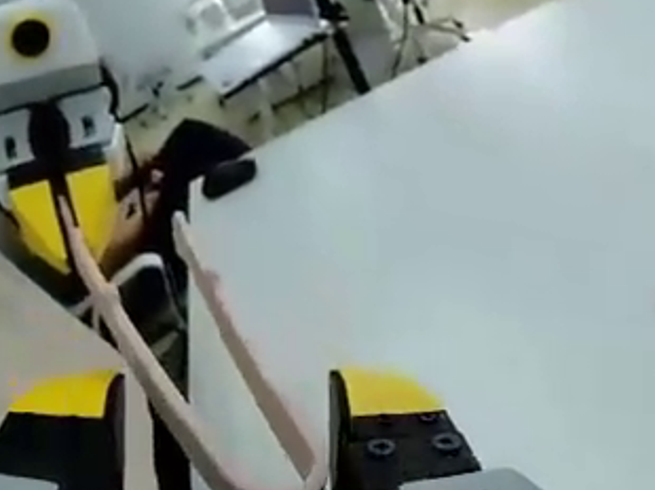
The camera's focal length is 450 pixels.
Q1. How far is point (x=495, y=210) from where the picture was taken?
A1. 17.6 inches, roughly.

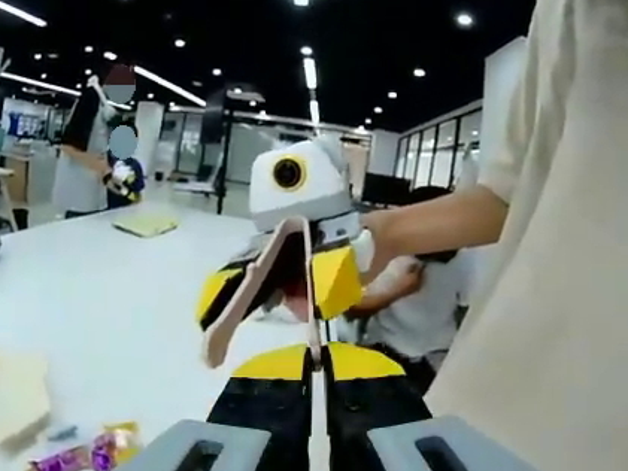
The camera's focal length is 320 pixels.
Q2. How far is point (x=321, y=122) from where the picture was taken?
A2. 214.5 inches, roughly.

